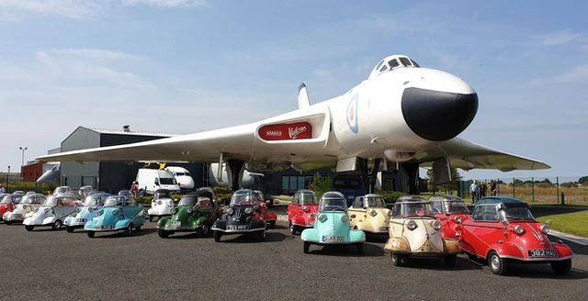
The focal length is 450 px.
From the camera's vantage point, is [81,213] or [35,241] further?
[81,213]

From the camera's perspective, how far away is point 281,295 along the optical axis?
6445mm

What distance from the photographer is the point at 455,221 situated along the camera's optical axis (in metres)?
10.7

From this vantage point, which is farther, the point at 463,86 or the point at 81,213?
the point at 81,213

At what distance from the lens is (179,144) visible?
2036 centimetres

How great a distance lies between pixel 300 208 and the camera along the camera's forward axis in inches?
568

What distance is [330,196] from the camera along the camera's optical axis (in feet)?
39.4

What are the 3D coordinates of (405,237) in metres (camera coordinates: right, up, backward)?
(2.24, -1.74, -9.00)

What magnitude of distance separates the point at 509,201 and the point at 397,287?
364cm

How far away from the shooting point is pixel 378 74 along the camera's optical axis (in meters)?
13.8

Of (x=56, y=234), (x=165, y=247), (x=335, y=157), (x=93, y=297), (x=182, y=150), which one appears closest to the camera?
(x=93, y=297)

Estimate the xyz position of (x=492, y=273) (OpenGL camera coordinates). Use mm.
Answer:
(3658, -2256, -8266)

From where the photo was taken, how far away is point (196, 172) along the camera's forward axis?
51250 mm

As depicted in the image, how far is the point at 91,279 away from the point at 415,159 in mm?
14367

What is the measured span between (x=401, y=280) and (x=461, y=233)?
3023 millimetres

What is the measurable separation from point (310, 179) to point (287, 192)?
12.6 feet

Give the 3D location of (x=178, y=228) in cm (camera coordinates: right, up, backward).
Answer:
(-344, -232, -1341)

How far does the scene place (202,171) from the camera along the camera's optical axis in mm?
51281

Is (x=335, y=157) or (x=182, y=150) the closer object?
(x=335, y=157)

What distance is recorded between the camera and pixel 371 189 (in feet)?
51.5

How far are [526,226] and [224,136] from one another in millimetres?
12945

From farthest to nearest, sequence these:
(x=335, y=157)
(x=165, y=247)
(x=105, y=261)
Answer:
(x=335, y=157) > (x=165, y=247) > (x=105, y=261)

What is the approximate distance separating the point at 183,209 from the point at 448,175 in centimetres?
1004
